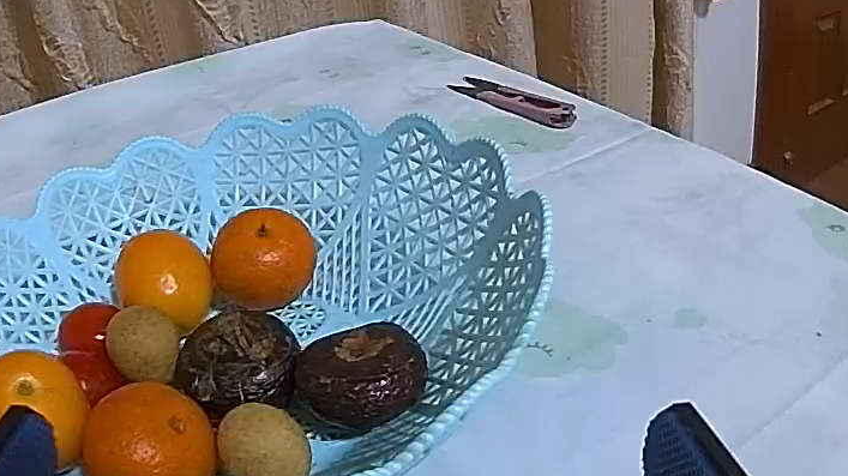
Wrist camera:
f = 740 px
<question>What does the dark wrinkled fruit located at (x=361, y=377) measure across?</question>
<answer>Just about 3.6 centimeters.</answer>
<question>What distance is the dark wrinkled fruit located at (x=361, y=377) from the camera at?</question>
<answer>Approximately 20.1 centimeters.</answer>
<question>Estimate the camera's range to the light blue lattice basket located at (x=427, y=241).</question>
<answer>It's roughly 26.4 centimeters from the lens.</answer>
